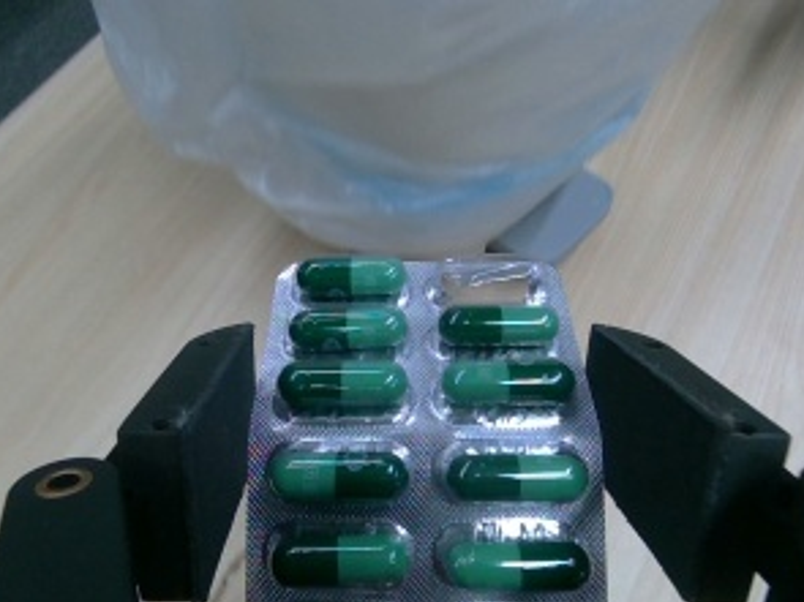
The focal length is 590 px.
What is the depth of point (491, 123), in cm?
21.4
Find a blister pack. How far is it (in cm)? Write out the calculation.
Pixel: (426, 480)
Opposite edges: (249, 454), (600, 454)
Size in the image = 600 - 249 = 351 px
Physical size: about 5.1 cm
Distance from the camera = focal length * physical size / size in the image = 590 * 5.1 / 351 = 8.6 cm
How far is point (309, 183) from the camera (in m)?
0.251
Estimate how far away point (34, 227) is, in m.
0.382
